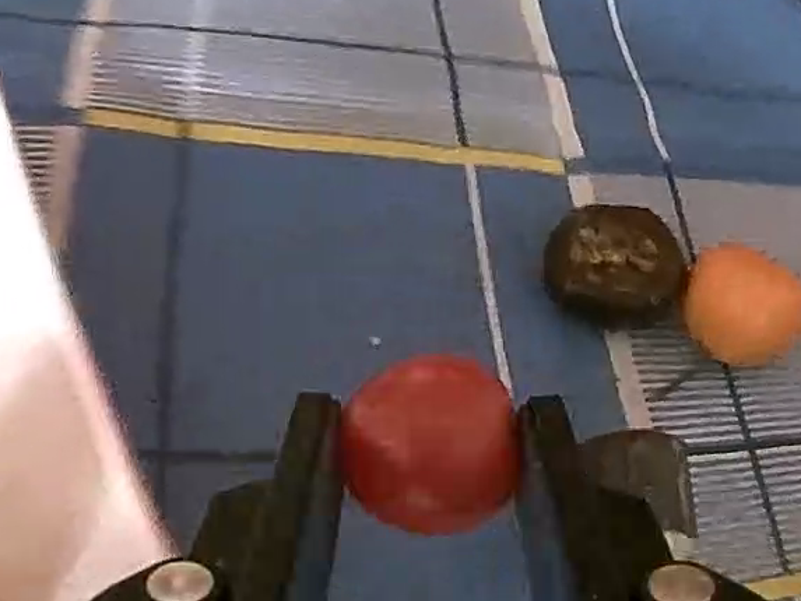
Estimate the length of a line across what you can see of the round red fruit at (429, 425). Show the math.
True size ≈ 2.6 cm
Edge pixels: (429, 354), (429, 536)
Size in the image = 536 - 354 = 182 px
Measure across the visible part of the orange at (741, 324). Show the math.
True size ≈ 3.7 cm
Edge pixels: (729, 366), (764, 252)
Size in the image = sqrt((764 - 729)^2 + (366 - 252)^2) = 119 px
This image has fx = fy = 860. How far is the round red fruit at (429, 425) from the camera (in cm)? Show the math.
Depth = focal length * true size / size in the image = 860 * 2.6 / 182 = 12.3 cm
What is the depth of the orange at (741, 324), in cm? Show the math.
Depth = focal length * true size / size in the image = 860 * 3.7 / 119 = 26.7 cm
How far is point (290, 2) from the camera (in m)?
0.323
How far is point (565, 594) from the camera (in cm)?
7.6
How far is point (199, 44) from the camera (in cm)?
29.7
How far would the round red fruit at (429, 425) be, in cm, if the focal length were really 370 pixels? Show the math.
Depth = focal length * true size / size in the image = 370 * 2.6 / 182 = 5.3 cm
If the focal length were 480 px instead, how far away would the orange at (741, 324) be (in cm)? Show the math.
Depth = focal length * true size / size in the image = 480 * 3.7 / 119 = 14.9 cm
